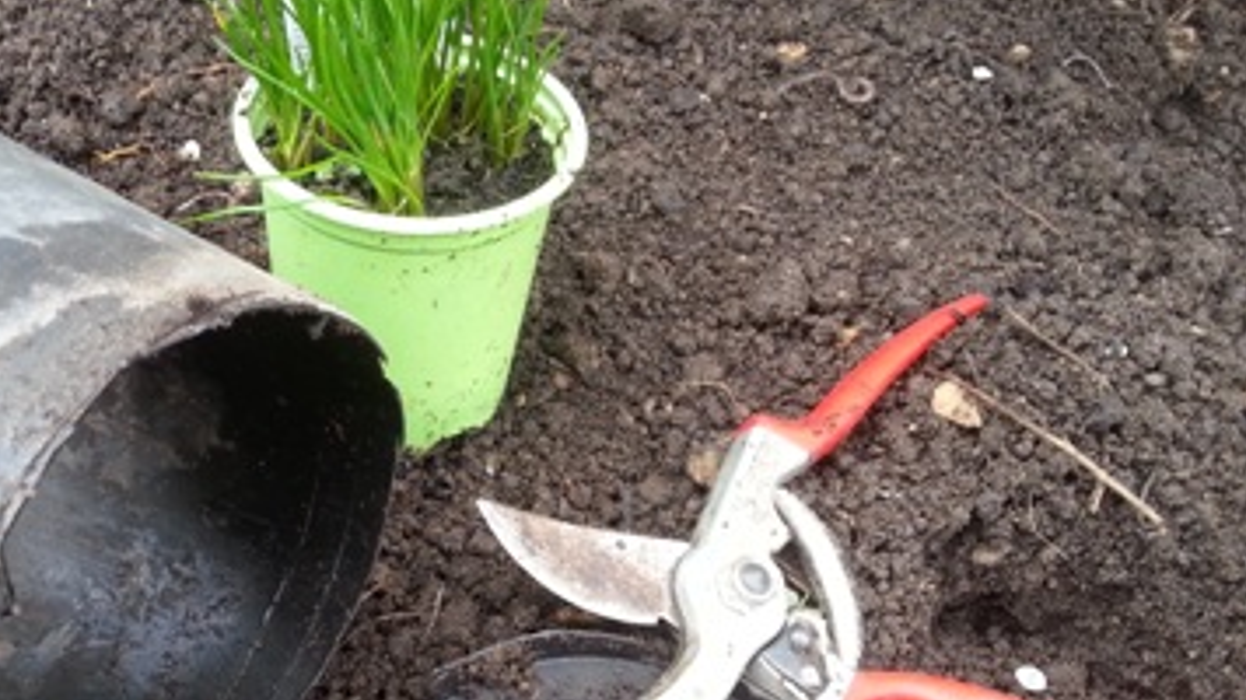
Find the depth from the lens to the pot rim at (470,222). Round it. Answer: 70cm.
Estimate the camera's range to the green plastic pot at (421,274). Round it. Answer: 72cm.
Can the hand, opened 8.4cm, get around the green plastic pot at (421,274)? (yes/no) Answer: No.
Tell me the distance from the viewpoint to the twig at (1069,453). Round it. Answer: 78cm.
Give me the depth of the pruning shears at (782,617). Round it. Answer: 69cm.
